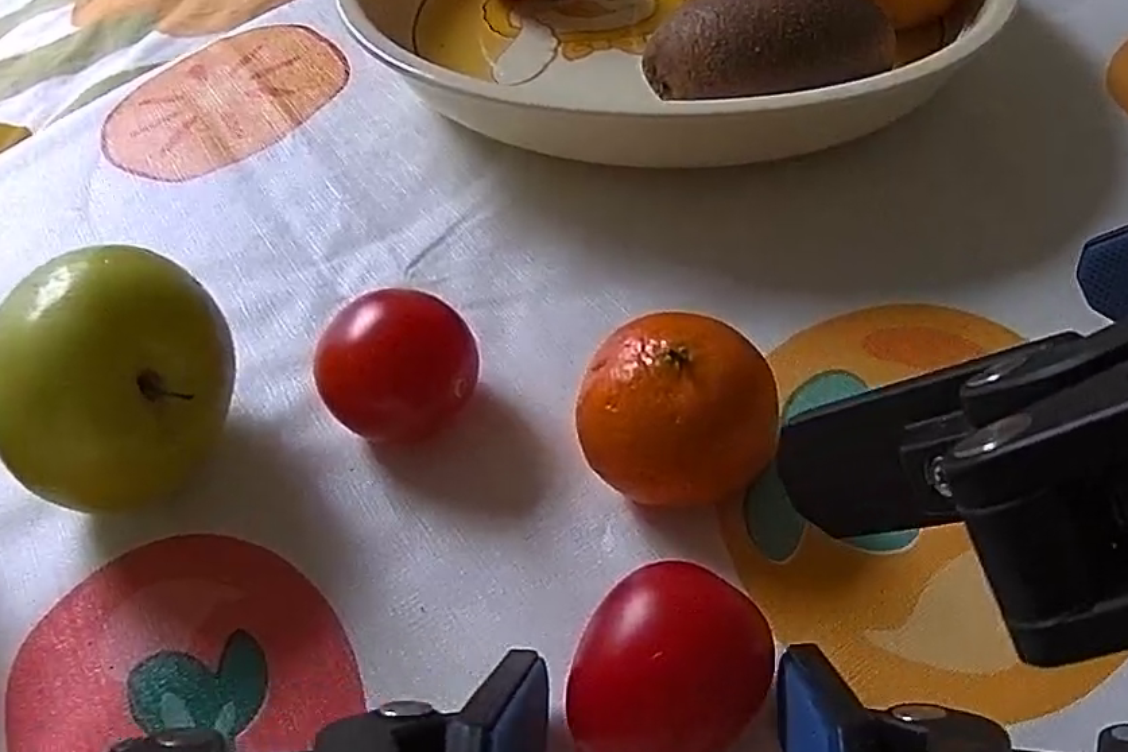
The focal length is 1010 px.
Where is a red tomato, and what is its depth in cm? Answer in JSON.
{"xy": [670, 669], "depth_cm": 13.8}
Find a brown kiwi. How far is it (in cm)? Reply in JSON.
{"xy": [783, 24], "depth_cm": 22.0}
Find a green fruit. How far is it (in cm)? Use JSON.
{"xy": [109, 353], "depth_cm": 16.4}
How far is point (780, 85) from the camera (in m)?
0.219
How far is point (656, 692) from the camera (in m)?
0.137
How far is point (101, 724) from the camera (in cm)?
16.1
